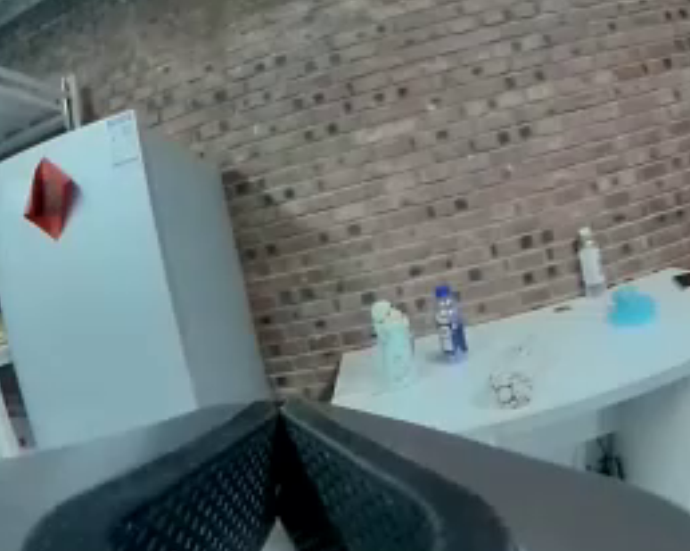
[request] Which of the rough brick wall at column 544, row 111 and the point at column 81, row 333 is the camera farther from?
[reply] the rough brick wall at column 544, row 111
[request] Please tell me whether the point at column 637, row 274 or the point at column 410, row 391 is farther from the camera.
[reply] the point at column 637, row 274
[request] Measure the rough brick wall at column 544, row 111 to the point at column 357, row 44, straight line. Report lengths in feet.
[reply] about 2.2 ft
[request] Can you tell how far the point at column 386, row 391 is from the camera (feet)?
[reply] about 3.3 ft
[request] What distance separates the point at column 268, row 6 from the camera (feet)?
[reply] about 4.1 ft
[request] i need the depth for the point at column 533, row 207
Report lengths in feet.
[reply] about 4.2 ft
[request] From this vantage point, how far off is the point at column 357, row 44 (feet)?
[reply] about 4.1 ft
